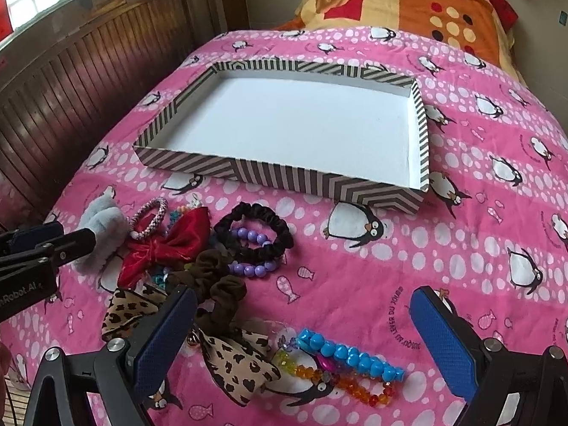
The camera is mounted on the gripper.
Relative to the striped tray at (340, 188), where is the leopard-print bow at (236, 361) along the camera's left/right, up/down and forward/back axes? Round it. Left: 8 cm; down: 12 cm; back: 8 cm
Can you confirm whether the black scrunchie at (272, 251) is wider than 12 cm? No
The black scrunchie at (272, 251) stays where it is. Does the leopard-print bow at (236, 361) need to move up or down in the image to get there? Up
